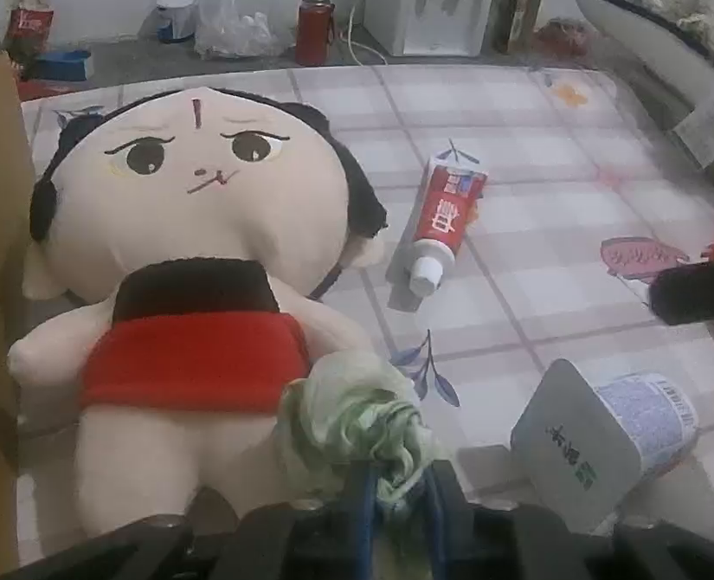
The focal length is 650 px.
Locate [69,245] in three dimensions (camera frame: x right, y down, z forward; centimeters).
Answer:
(-12.1, -1.9, 25.0)

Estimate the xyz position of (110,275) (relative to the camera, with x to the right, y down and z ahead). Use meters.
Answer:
(-0.100, -0.006, 0.245)

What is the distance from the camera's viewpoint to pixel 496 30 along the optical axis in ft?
5.439

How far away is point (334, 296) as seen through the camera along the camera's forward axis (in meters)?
0.331

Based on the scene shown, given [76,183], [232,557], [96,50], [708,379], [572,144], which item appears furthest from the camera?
[96,50]

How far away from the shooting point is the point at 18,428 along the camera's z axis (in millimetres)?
277

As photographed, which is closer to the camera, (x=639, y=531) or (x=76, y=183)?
(x=639, y=531)

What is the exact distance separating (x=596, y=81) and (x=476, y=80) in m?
0.130

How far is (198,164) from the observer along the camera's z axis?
9.97 inches

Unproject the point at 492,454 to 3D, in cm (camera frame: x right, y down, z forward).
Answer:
(5.8, 7.1, 26.6)

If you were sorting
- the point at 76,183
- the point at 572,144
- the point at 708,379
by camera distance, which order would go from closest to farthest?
the point at 76,183 → the point at 708,379 → the point at 572,144

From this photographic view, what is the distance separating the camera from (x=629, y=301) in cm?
35.3

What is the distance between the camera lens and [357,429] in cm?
12.5

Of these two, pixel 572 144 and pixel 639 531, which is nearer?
pixel 639 531

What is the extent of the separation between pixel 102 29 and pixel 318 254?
5.377 feet

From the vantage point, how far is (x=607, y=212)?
1.368ft

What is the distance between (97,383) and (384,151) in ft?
0.920

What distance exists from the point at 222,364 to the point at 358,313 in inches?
4.49

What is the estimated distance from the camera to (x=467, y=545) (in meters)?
0.086

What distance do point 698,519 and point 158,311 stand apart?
0.825 ft

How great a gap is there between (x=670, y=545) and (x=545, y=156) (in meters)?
0.426

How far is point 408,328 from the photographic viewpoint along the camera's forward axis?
0.319 metres

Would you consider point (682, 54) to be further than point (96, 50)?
No
